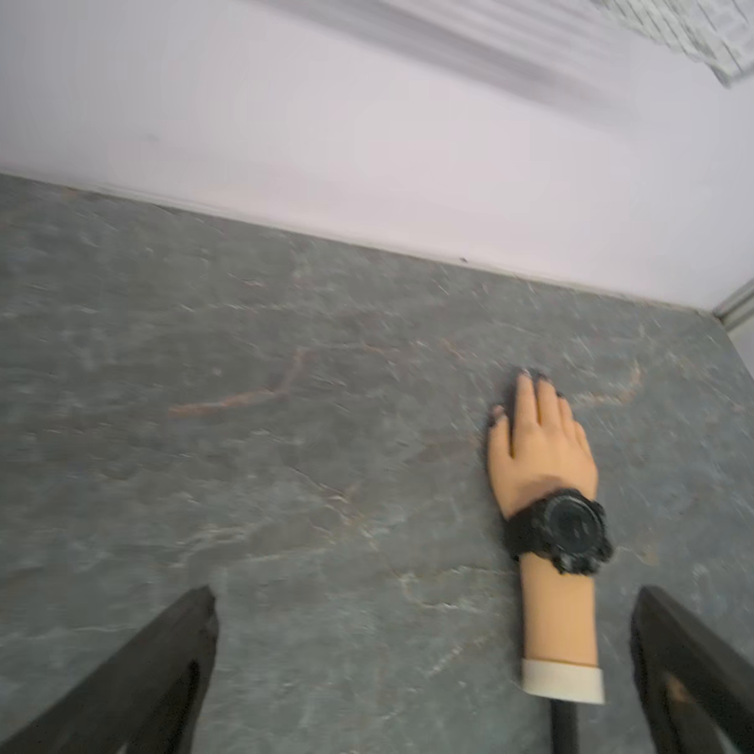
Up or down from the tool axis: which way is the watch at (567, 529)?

down

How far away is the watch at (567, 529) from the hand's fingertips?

about 224 millimetres

